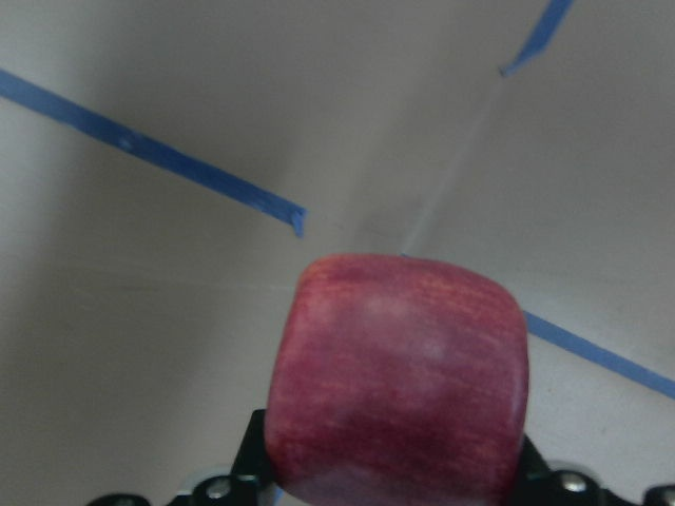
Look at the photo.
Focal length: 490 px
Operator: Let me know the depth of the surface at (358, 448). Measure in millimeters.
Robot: Looks like 121 mm.
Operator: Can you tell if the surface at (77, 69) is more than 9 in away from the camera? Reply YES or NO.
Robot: NO
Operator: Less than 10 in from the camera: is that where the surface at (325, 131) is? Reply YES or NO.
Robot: YES
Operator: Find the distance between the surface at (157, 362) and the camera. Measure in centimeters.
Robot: 21.5 cm from the camera.
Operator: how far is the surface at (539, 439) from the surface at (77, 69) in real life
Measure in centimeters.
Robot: 27.0 cm
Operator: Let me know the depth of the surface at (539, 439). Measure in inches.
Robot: 10.0 in from the camera.
